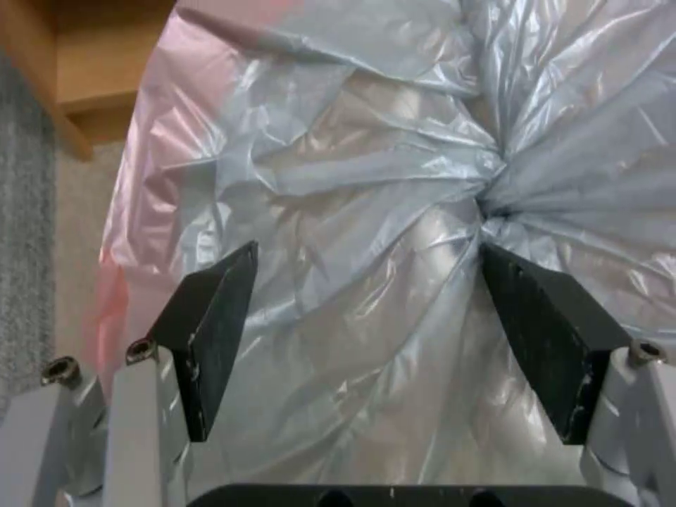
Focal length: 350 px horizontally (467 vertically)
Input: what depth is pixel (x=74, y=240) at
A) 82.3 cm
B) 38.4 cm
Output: B)
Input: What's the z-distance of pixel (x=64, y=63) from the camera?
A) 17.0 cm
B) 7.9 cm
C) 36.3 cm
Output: C)
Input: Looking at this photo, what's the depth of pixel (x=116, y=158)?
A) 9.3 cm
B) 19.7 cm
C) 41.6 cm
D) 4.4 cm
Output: C)
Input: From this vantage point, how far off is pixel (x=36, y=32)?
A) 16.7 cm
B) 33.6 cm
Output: B)
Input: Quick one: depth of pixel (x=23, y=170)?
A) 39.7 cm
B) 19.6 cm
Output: A)
